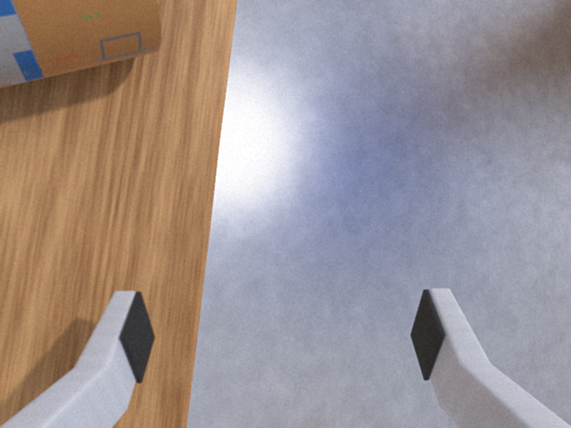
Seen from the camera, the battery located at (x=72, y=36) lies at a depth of 9.6 centimetres.
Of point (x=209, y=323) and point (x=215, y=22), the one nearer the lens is point (x=215, y=22).
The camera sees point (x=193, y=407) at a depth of 92.6 centimetres.
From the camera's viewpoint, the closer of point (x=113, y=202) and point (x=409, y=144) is point (x=113, y=202).
